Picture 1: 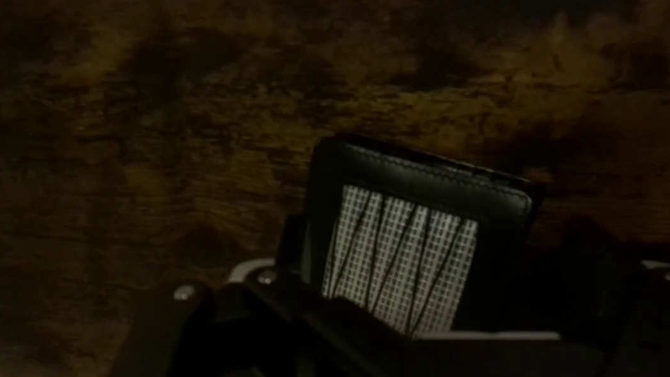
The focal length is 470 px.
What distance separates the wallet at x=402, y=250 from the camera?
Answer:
19.3cm.
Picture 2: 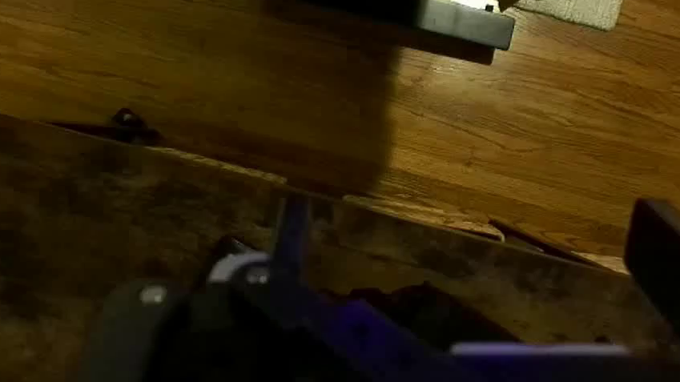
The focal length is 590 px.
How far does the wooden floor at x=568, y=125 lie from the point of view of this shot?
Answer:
148.1cm.
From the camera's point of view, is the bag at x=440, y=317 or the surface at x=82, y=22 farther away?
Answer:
The surface at x=82, y=22.
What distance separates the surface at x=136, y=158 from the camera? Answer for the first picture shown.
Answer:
23.6cm.
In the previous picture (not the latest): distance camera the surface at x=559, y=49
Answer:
17.3cm.
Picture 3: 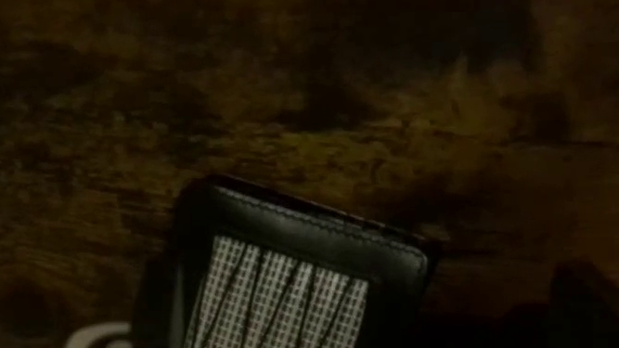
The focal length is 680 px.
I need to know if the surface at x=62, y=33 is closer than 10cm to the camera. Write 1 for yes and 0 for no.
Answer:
0
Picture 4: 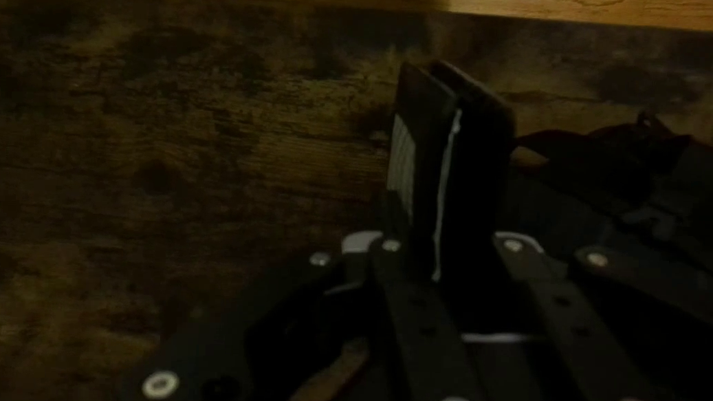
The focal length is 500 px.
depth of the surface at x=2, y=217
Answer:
36.4cm.
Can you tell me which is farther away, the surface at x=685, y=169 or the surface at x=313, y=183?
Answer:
The surface at x=313, y=183.
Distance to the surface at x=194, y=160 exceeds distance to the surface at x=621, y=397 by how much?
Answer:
28.1cm.
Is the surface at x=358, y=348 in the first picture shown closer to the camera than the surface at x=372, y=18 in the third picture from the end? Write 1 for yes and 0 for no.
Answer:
1
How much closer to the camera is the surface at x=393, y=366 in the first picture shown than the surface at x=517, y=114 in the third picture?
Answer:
16.7cm.
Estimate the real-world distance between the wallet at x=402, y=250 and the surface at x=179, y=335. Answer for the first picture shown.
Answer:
11.6cm.
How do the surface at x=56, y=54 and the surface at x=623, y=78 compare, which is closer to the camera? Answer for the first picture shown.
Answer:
The surface at x=623, y=78.
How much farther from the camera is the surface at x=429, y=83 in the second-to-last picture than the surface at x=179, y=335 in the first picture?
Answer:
15.0cm.
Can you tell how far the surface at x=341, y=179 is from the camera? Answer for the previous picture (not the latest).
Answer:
25.1cm.
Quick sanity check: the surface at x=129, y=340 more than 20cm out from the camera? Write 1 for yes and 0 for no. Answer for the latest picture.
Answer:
1
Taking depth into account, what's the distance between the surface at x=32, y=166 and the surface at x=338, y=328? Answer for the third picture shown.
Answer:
13.0cm.
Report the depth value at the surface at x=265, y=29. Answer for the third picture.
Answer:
24.1cm.
